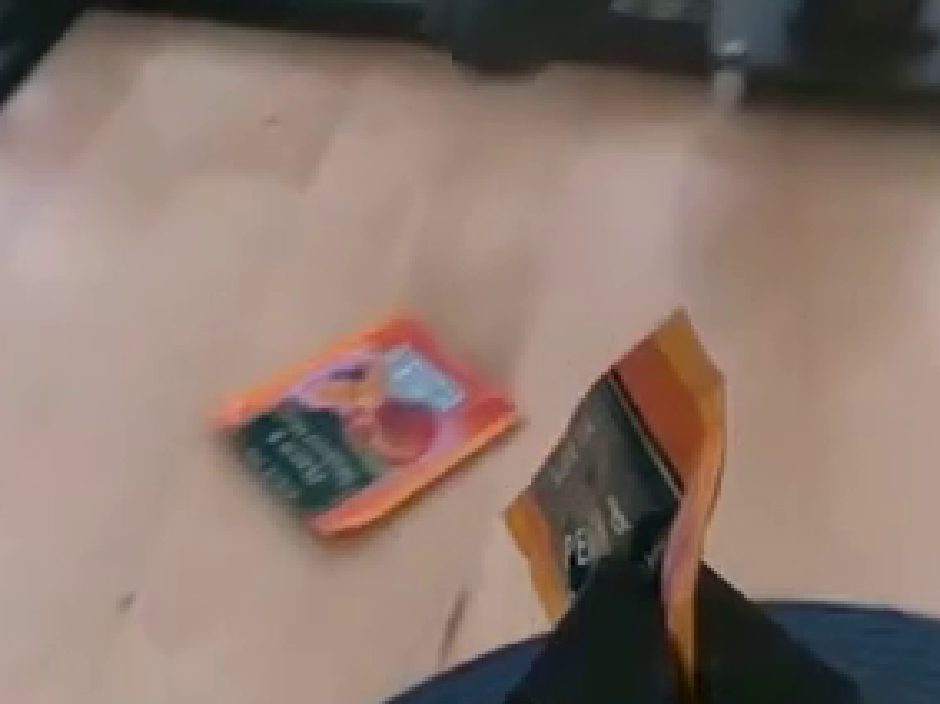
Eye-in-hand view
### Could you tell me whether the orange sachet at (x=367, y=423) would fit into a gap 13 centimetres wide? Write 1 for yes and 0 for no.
1

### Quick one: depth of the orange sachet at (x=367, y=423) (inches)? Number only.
12.9

